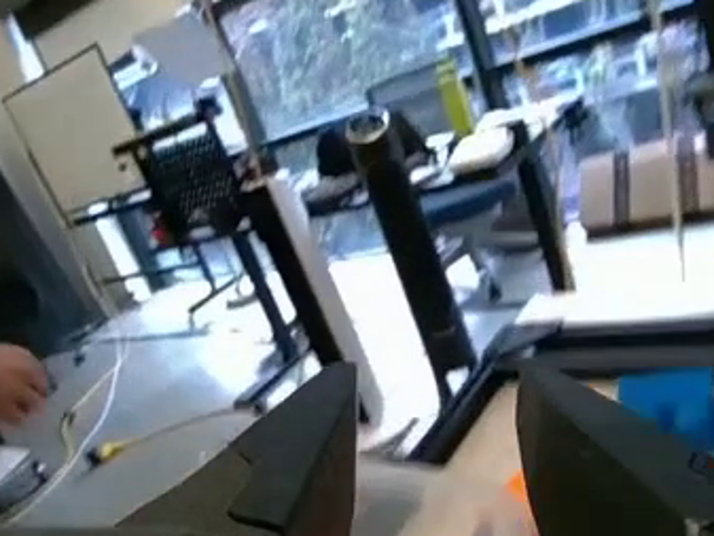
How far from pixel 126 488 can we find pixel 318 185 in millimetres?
1344

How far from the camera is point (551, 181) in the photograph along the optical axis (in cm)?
224.6

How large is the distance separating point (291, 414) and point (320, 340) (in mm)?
2136

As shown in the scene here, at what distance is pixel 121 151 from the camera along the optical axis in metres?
2.498

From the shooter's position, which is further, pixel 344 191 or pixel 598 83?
pixel 598 83

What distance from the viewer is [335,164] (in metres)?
2.637

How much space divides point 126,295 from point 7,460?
199.5cm

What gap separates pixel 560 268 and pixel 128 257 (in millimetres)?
3409

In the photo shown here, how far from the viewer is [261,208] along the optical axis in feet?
7.006

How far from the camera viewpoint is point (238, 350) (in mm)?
3483

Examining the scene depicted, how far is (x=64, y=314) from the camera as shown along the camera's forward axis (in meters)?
4.321

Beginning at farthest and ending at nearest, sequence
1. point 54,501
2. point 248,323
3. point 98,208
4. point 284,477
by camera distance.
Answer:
point 98,208 → point 248,323 → point 54,501 → point 284,477

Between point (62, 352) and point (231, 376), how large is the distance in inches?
65.26

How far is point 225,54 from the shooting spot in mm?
3765

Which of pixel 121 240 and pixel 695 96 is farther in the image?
pixel 121 240

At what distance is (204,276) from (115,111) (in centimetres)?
124.9

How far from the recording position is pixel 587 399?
89 millimetres

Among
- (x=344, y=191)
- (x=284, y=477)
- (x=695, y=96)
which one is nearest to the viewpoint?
(x=284, y=477)

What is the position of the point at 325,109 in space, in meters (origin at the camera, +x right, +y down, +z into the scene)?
(-0.185, -0.912, 3.966)

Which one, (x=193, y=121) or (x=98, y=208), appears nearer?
(x=193, y=121)

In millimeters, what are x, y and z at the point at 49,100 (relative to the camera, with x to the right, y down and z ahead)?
(-1972, -1072, 4399)

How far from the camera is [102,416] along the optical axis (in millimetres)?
3349

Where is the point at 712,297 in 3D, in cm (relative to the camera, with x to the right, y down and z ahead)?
(31.0, 2.6, 59.4)
